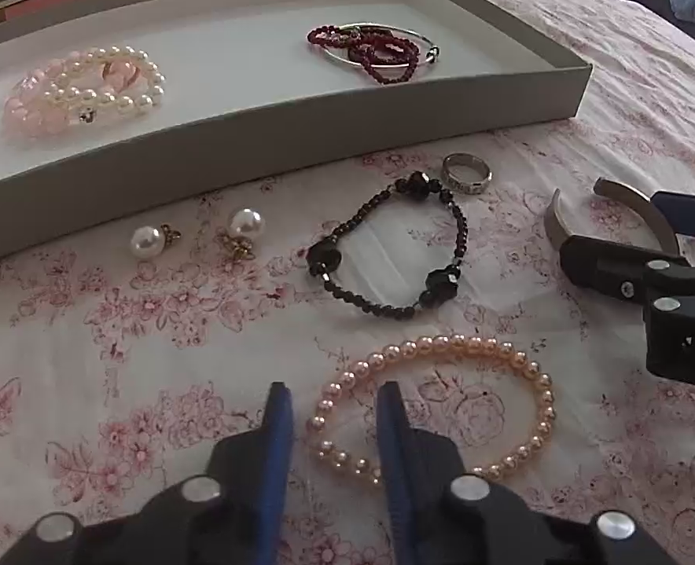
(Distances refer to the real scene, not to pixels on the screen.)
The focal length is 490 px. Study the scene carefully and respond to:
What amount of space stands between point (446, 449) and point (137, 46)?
11.60 inches

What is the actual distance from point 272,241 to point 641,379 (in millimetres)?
140

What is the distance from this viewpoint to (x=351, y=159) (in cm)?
20.1

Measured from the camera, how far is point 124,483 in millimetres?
111

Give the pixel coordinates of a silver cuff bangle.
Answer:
(613,209)

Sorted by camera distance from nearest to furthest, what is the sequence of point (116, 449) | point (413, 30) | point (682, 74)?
1. point (116, 449)
2. point (413, 30)
3. point (682, 74)

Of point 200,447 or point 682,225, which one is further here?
point 682,225

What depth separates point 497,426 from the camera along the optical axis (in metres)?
0.131

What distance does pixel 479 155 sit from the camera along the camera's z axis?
0.699 feet

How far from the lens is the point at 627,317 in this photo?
160mm

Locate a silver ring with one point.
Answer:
(468, 174)

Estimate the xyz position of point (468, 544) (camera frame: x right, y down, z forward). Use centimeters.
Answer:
(2.0, 4.2, 6.8)

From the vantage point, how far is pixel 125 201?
16.3 centimetres

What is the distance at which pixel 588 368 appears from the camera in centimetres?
14.5

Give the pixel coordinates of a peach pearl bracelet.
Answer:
(432,409)

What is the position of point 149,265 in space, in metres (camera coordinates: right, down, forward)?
(-0.068, -0.006, 0.157)

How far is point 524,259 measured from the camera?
17.4 cm

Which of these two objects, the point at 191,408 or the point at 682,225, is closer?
the point at 191,408

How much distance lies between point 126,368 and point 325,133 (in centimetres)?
11.3

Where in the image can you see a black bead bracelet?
[389, 256]

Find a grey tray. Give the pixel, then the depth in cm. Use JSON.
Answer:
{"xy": [259, 146], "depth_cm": 17.3}

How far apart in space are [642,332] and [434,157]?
0.379ft
